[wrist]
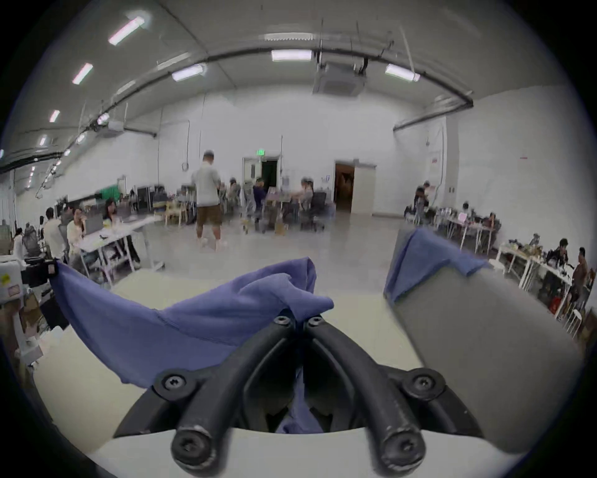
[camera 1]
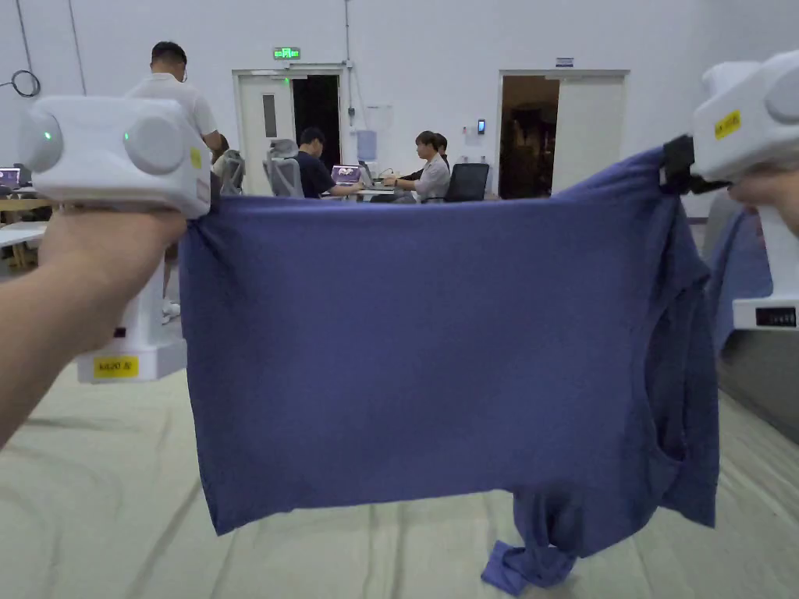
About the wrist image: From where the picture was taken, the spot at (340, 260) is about 2.76m away.
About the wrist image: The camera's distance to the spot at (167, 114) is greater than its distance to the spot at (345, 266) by 2.80m.
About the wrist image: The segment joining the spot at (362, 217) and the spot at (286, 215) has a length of 3.23m.
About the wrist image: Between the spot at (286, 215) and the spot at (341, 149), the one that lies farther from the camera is the spot at (341, 149).
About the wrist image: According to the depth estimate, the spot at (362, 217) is 6.44m from the camera.
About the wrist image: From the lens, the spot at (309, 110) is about 5.62m away.
